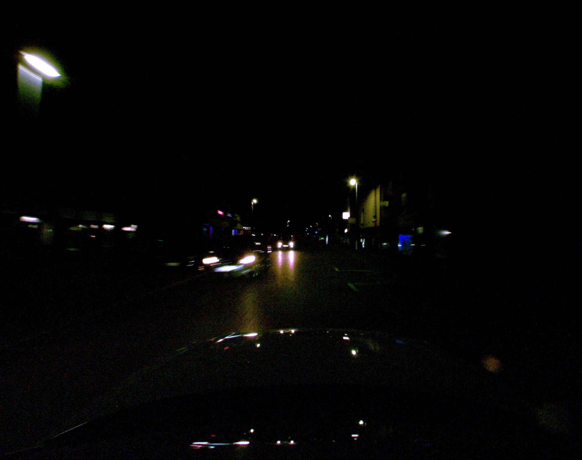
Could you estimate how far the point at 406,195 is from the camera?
1537 centimetres

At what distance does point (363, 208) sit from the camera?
25139 millimetres

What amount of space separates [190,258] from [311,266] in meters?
5.69

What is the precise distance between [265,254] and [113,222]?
39.8ft

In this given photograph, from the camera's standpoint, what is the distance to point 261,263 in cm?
1002

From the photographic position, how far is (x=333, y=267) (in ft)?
38.5

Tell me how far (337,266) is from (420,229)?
507 centimetres

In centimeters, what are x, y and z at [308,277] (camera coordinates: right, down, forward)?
(64, 175, 920)

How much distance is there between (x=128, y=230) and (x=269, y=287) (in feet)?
63.1

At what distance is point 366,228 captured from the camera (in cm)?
2363

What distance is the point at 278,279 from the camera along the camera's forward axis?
898 centimetres

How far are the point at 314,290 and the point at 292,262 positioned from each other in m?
7.80

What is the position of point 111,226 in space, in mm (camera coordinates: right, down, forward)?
(-11743, -199, 16848)

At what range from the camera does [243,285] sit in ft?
26.0

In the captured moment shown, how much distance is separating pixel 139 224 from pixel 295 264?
12722 millimetres

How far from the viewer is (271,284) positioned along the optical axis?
26.6 feet

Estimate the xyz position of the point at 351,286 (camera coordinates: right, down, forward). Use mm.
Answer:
(1823, 1685, 7435)

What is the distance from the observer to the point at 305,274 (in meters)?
9.83
